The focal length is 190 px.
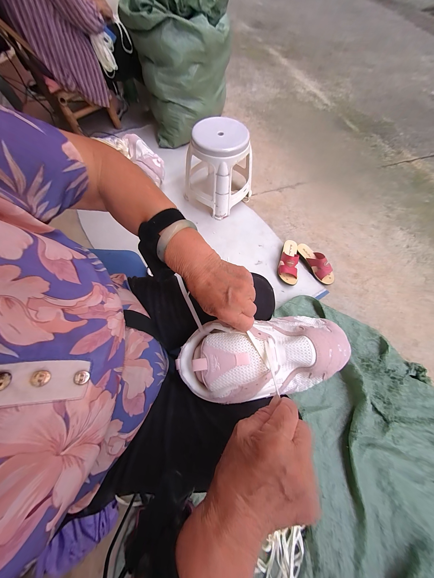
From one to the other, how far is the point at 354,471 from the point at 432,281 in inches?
36.15

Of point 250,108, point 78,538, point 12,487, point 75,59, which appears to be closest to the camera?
point 12,487

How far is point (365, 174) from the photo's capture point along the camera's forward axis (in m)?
1.24

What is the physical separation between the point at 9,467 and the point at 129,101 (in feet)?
6.72

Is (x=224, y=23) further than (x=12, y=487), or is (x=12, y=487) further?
(x=224, y=23)

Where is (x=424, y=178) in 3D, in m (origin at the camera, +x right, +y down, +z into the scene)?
(1.327, -0.708, 1.215)

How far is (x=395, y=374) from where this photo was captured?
69.9 cm

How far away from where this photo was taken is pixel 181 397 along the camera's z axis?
30.1cm

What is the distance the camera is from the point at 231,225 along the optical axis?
42.29 inches

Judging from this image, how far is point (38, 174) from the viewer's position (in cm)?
18.1

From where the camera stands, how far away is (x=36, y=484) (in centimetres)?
14.0

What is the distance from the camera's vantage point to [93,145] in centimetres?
22.7

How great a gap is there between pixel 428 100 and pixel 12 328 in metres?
2.94

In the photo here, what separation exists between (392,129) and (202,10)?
58.12 inches

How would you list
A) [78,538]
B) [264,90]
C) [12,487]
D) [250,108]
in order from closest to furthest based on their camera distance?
[12,487], [78,538], [250,108], [264,90]

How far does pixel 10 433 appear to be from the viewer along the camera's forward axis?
14.1cm

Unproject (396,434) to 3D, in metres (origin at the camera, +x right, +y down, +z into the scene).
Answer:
(0.612, 0.495, 0.645)

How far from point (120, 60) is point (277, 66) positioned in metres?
1.53

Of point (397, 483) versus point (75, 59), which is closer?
point (397, 483)

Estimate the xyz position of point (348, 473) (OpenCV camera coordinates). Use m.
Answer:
(0.413, 0.582, 0.597)

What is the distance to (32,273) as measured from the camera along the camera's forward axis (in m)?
0.16

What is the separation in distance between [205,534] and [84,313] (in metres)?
0.21
